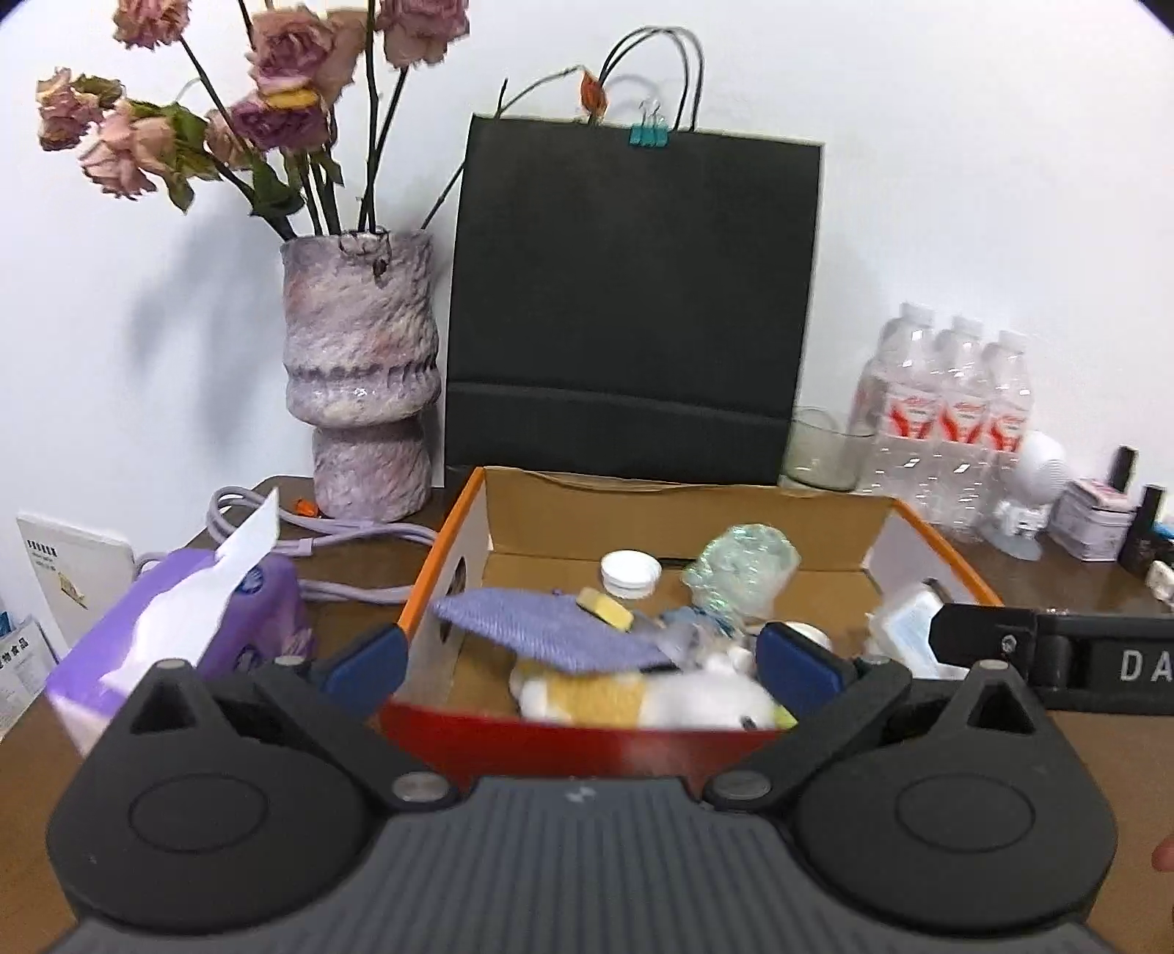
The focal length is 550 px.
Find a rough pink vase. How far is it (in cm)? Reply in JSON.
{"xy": [364, 374], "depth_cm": 37.8}
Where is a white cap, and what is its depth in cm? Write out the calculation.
Position in the image: (629, 573)
Endpoints: (600, 576), (660, 576)
Size in the image = 660 - 600 = 60 px
Actual size ≈ 4.2 cm
Depth = focal length * actual size / size in the image = 550 * 4.2 / 60 = 38.5 cm
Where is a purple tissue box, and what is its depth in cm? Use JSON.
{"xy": [184, 624], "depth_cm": 17.9}
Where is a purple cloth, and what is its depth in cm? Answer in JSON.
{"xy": [544, 624], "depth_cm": 24.1}
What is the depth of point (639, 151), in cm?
32.8
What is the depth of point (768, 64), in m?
0.357
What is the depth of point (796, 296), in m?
0.336
